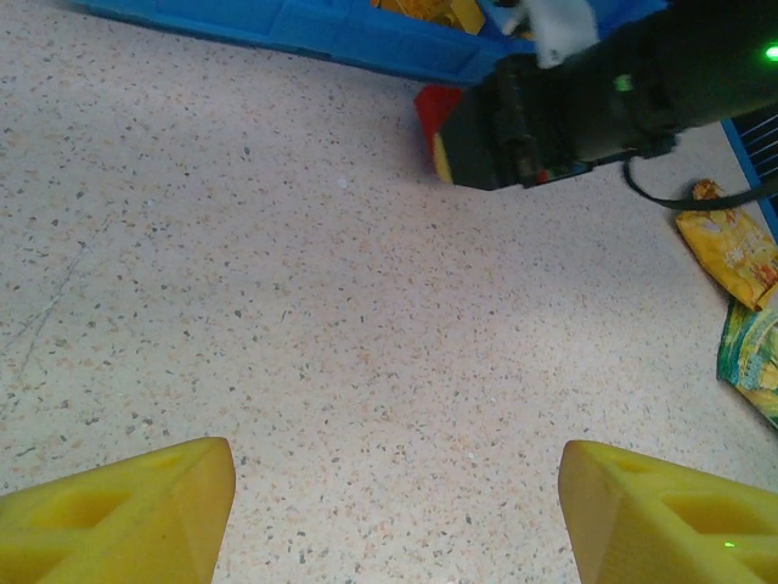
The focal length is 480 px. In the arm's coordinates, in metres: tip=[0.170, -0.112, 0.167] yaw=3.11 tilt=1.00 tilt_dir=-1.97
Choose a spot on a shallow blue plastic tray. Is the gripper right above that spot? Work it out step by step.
Shallow blue plastic tray: at (344, 31)
Spot straight below the gripper: (227, 487)
Offset right in the image ≈ 0.022 m
Offset up in the image ≈ 0.269 m
Image right, in the arm's axes = (cos(yaw), sin(yaw)) = (cos(3.11), sin(3.11)) = (-1.000, 0.032)
Image up, in the arm's axes = (-sin(yaw), cos(yaw)) = (-0.032, -1.000)
Move = offset right * image right + offset up * image up = 0.022 * (-1.000, 0.032) + 0.269 * (-0.032, -1.000) = (-0.031, -0.268) m
New position = tip + move = (0.170, -0.112) + (-0.031, -0.268) = (0.139, -0.380) m
Length of the move = sqrt((-0.031)^2 + (-0.268)^2) = 0.270 m
Lined up (within 0.02 m)? 0.270 >= 0.02, so no
